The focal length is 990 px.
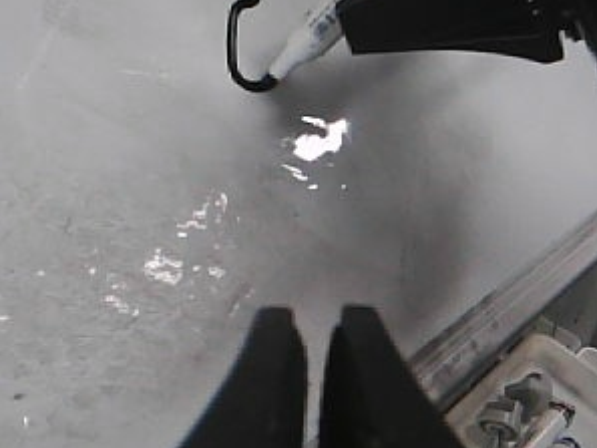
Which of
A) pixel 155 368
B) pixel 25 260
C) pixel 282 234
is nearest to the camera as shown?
pixel 25 260

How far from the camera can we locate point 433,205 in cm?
41.1

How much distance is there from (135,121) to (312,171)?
0.076 meters

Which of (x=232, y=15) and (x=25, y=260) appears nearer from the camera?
(x=25, y=260)

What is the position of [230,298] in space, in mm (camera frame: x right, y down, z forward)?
(-23, 24, 336)

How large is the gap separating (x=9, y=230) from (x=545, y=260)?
0.835 feet

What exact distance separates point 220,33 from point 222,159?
0.154 feet

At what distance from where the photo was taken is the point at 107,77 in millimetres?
318

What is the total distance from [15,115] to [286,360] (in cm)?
21.8

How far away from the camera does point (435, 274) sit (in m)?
0.404

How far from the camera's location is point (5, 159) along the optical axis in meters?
0.291

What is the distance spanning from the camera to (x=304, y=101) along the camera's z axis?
0.373 m

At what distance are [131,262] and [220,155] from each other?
0.052 m

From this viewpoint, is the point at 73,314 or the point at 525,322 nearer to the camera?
the point at 73,314

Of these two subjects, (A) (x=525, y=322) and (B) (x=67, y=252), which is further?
(A) (x=525, y=322)

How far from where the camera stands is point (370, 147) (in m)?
0.393

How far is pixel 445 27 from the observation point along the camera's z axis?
1.035 feet

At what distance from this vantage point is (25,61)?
300mm

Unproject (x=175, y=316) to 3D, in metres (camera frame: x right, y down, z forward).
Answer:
(-0.039, 0.029, 0.321)

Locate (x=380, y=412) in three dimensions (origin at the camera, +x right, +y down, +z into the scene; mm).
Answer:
(7, 16, 90)

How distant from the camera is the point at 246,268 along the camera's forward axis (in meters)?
0.343

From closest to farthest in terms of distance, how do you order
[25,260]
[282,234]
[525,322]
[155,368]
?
[25,260] < [155,368] < [282,234] < [525,322]

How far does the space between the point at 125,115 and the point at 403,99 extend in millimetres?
136
